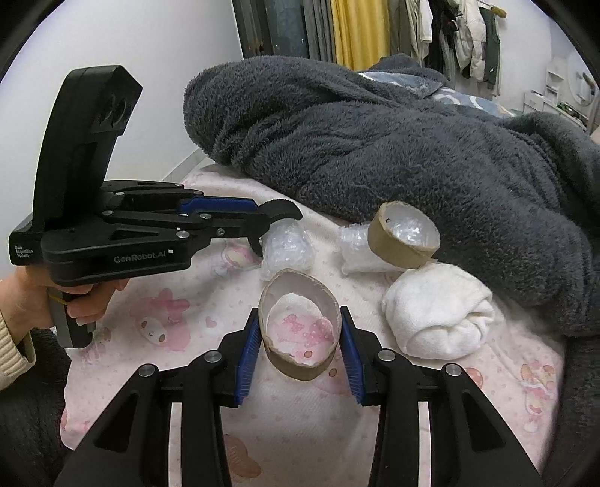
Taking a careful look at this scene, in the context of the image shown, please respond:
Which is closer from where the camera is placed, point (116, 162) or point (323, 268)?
point (323, 268)

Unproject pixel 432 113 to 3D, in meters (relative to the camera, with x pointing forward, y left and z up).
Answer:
(0.182, -0.143, 0.149)

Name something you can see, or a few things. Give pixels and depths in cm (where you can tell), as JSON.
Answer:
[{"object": "empty cardboard tape ring", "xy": [296, 365]}, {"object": "white wad", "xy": [438, 318], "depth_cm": 10.4}, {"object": "wheel", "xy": [281, 211], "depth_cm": 17.2}]

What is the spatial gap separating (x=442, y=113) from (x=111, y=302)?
1.661 feet

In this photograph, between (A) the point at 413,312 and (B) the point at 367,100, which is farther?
(B) the point at 367,100

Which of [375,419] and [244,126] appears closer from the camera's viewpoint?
[375,419]

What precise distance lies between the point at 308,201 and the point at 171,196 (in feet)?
0.407

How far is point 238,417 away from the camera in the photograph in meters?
0.102

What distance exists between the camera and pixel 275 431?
0.097 m

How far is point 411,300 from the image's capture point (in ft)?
0.391

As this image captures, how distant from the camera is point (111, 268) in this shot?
0.253ft

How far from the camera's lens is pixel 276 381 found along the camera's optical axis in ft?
0.389

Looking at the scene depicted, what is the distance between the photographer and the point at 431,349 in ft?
0.347

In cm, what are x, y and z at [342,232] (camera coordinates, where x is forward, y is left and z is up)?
(16.2, -3.1, 1.4)

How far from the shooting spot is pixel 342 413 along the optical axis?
0.102 metres

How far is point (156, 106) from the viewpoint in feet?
3.156

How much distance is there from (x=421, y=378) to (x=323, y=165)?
18.6cm

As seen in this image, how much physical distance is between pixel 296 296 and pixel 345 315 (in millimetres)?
60
